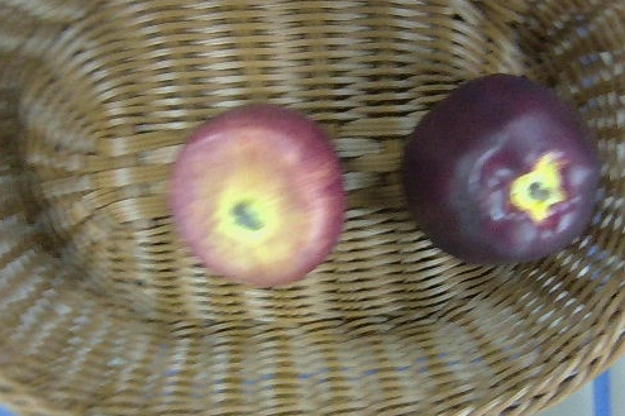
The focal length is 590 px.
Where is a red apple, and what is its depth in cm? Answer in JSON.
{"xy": [256, 182], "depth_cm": 22.1}
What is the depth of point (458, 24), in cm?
27.8
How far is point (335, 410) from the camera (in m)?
0.273
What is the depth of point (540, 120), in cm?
21.9
